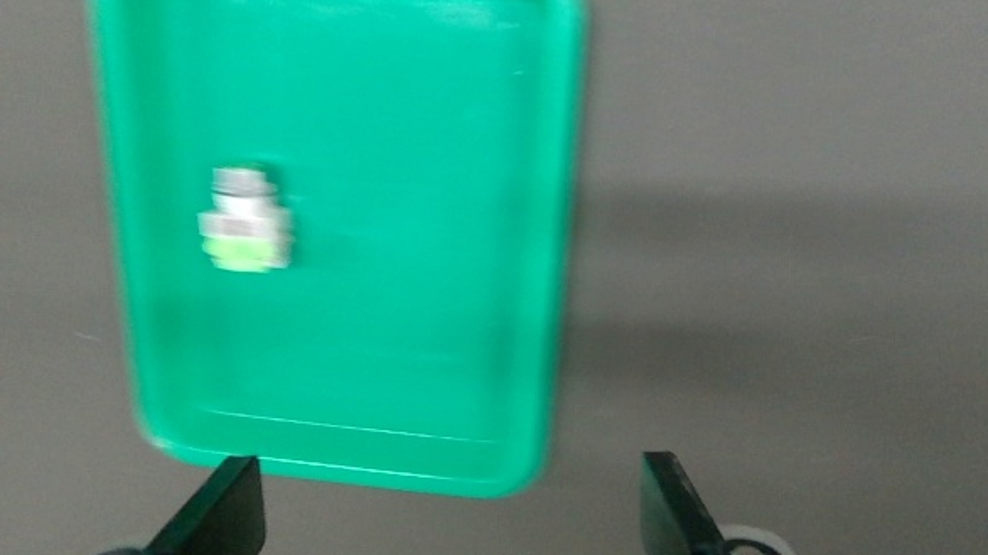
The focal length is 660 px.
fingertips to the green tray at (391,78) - 50 mm left, then 142 mm up, then 224 mm forward.
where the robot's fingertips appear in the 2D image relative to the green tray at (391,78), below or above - Below.
